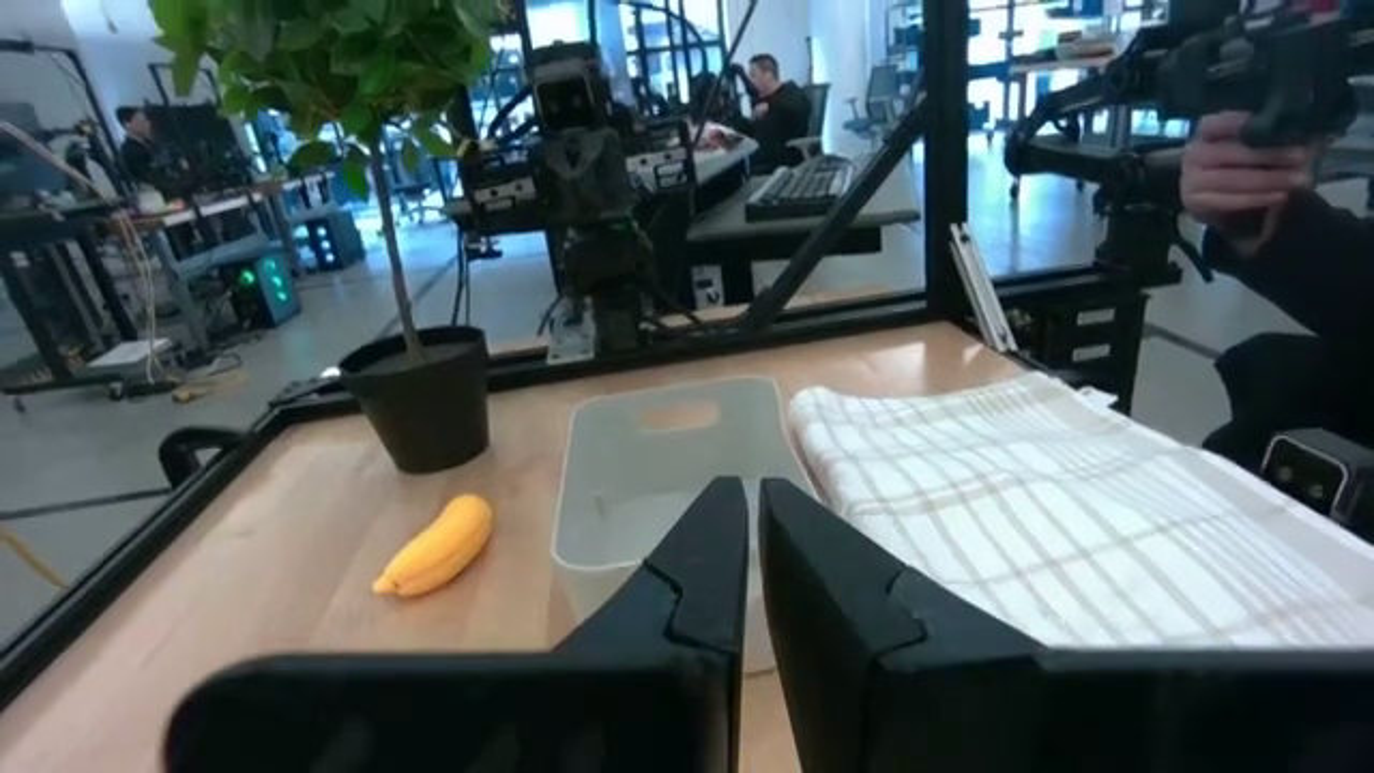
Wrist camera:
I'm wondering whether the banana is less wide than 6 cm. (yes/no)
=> yes
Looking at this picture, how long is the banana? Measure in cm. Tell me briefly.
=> Somewhere around 8.3 cm.
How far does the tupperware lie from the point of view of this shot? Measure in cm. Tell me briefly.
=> 48.6 cm.
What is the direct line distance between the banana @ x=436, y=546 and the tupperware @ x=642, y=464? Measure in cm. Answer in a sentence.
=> It comes to 14.3 cm.
